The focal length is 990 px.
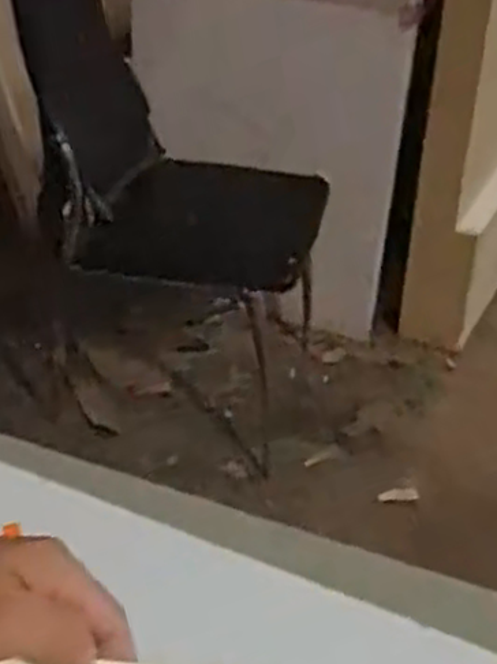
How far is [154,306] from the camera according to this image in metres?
2.091

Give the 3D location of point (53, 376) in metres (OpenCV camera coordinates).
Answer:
(-0.422, 0.096, 2.126)

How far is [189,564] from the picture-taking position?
59.7 centimetres

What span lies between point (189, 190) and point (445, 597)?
61.00 inches

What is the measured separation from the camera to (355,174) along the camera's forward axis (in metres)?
2.013

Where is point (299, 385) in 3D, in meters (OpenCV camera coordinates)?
(0.106, 0.113, 2.093)

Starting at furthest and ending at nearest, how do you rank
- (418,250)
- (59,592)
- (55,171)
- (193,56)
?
(418,250) → (193,56) → (55,171) → (59,592)

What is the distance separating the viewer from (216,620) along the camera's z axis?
567mm

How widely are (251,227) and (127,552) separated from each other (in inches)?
58.64

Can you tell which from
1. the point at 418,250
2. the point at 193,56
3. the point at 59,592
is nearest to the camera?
the point at 59,592

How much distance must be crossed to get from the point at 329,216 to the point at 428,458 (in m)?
0.534

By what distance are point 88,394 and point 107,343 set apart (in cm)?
11.6

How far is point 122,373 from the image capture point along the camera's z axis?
2.098 meters

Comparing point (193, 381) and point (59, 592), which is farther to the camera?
point (193, 381)

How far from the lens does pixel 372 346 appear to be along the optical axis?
2219 millimetres

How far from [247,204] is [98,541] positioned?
149.0 cm

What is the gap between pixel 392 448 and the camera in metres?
1.947

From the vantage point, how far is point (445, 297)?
2.219 meters

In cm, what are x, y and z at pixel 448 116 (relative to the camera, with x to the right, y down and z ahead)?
(39.4, -42.6, 198.8)

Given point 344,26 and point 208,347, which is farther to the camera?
point 208,347

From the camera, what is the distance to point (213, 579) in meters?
0.587

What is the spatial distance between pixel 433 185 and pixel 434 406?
47.6 cm

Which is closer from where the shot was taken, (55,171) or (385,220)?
(55,171)
